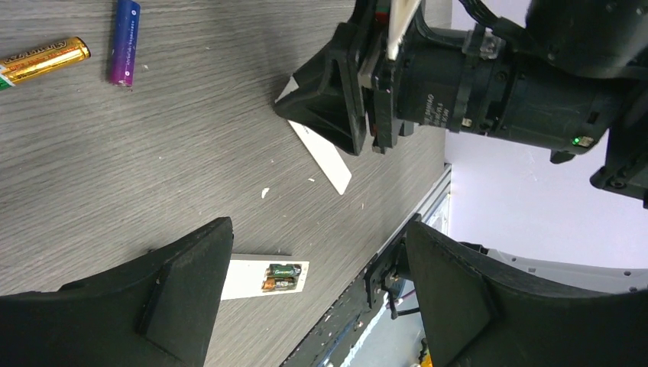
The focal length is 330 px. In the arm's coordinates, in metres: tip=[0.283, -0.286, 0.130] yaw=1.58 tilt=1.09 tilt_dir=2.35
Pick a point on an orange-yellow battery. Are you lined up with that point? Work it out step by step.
Orange-yellow battery: at (46, 59)
Spot straight below the gripper: (174, 191)
Gap right in the image ≈ -0.061 m
Gap up in the image ≈ 0.073 m
Image right, in the arm's axes = (cos(yaw), sin(yaw)) = (cos(1.58), sin(1.58)) = (-0.009, 1.000)
Image up, in the arm's axes = (-sin(yaw), cos(yaw)) = (-1.000, -0.009)
Move = gap right · image right + gap up · image up = -0.061 · (-0.009, 1.000) + 0.073 · (-1.000, -0.009) = (-0.072, -0.062) m
Target = tip + move = (0.283, -0.286) + (-0.072, -0.062) = (0.211, -0.348) m
Distance to move = √((-0.072)² + (-0.062)²) = 0.095 m
Lined up (within 0.02 m)? 0.095 ≥ 0.02, so no
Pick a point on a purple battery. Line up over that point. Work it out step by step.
Purple battery: at (124, 42)
Spot straight below the gripper: (174, 191)
Gap right in the image ≈ -0.027 m
Gap up in the image ≈ 0.085 m
Image right, in the arm's axes = (cos(yaw), sin(yaw)) = (cos(1.58), sin(1.58)) = (-0.009, 1.000)
Image up, in the arm's axes = (-sin(yaw), cos(yaw)) = (-1.000, -0.009)
Move = gap right · image right + gap up · image up = -0.027 · (-0.009, 1.000) + 0.085 · (-1.000, -0.009) = (-0.085, -0.028) m
Target = tip + move = (0.283, -0.286) + (-0.085, -0.028) = (0.198, -0.314) m
Distance to move = √((-0.085)² + (-0.028)²) = 0.089 m
Lined up before the move (within 0.02 m)? 0.089 ≥ 0.02, so no
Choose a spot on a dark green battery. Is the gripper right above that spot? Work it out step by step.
Dark green battery: at (277, 271)
Spot straight below the gripper: (174, 191)
Gap right in the image ≈ 0.075 m
Gap up in the image ≈ -0.081 m
Image right, in the arm's axes = (cos(yaw), sin(yaw)) = (cos(1.58), sin(1.58)) = (-0.009, 1.000)
Image up, in the arm's axes = (-sin(yaw), cos(yaw)) = (-1.000, -0.009)
Move = gap right · image right + gap up · image up = 0.075 · (-0.009, 1.000) + (-0.081) · (-1.000, -0.009) = (0.080, 0.076) m
Target = tip + move = (0.283, -0.286) + (0.080, 0.076) = (0.363, -0.210) m
Distance to move = √(0.080² + 0.076²) = 0.110 m
Lined up (within 0.02 m)? 0.110 ≥ 0.02, so no
